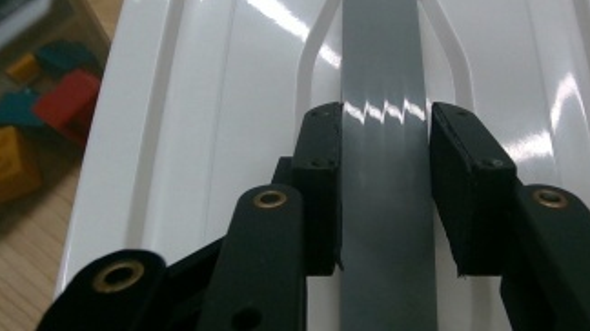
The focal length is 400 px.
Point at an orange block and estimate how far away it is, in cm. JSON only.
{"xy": [4, 173], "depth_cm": 19.3}
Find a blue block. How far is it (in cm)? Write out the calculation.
Pixel: (64, 55)
Endpoints: (61, 41), (69, 71)
Apparent size = sqrt((69 - 61)^2 + (71 - 41)^2) = 31 px
Actual size ≈ 1.5 cm
Distance = focal length * actual size / apparent size = 400 * 1.5 / 31 = 19.4 cm
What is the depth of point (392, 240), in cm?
9.2
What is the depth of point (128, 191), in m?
0.109
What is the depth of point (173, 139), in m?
0.127
